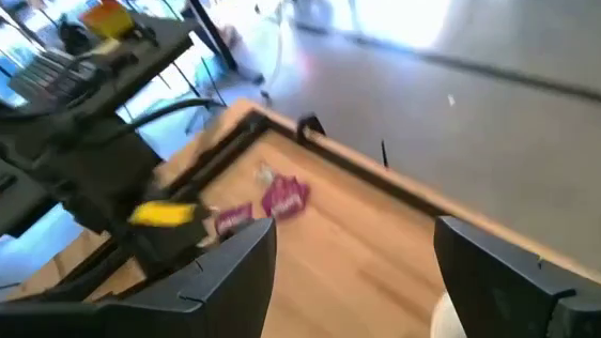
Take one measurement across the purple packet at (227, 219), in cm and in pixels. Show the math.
Actual size ≈ 8.2 cm
Endpoints: (215, 227), (251, 206)
Apparent size = √((251 − 215)² + (227 − 206)²) = 42 px
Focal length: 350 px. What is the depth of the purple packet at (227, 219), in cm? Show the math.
Distance = focal length × actual size ÷ apparent size = 350 × 8.2 ÷ 42 = 68.3 cm
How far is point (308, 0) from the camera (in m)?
3.283
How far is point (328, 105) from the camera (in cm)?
223.6
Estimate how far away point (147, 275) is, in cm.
32.9
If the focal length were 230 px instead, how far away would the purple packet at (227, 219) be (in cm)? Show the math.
Distance = focal length × actual size ÷ apparent size = 230 × 8.2 ÷ 42 = 44.9 cm
